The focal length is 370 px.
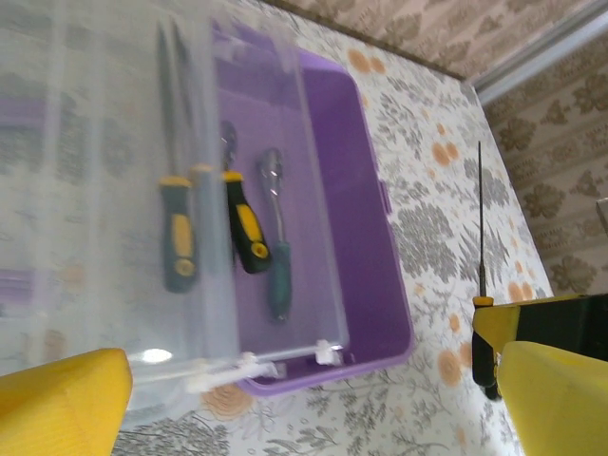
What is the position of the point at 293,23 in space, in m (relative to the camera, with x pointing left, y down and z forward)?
(0.017, -0.250, 0.448)

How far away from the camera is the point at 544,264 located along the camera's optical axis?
0.68 meters

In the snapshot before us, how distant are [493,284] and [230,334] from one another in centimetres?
47.5

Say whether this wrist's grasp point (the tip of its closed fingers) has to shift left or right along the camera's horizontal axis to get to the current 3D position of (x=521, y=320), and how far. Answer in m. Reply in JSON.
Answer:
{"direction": "right", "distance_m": 0.126}

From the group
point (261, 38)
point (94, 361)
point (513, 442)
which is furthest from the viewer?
point (513, 442)

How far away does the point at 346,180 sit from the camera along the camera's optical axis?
35.0 cm

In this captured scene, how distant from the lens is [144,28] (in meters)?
0.32

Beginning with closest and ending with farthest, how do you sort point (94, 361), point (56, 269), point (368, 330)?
point (94, 361) → point (56, 269) → point (368, 330)

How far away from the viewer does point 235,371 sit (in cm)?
16.0

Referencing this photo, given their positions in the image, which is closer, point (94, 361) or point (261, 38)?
point (94, 361)

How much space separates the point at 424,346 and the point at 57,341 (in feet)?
1.08

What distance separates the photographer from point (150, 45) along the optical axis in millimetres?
316

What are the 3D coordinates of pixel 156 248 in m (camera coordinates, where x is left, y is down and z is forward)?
(0.108, 0.014, 0.263)

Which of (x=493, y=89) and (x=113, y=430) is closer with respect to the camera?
(x=113, y=430)

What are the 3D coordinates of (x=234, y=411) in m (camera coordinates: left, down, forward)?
(0.051, 0.128, 0.257)

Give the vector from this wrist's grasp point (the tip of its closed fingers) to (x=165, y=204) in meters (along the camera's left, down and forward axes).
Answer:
(0.075, -0.047, 0.098)

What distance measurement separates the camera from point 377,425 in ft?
1.06

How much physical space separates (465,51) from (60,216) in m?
0.67

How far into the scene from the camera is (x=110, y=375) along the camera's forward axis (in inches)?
3.40

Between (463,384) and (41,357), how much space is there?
39.6 centimetres

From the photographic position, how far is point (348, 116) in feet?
1.16

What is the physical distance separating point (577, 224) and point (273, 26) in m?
0.63

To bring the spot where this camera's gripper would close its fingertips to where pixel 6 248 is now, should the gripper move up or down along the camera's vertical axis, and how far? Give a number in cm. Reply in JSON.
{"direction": "up", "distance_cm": 2.3}

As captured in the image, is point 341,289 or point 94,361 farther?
point 341,289

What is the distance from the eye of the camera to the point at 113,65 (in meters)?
0.29

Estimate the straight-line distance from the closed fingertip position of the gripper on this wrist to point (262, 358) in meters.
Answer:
0.09

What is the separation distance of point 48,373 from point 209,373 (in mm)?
66
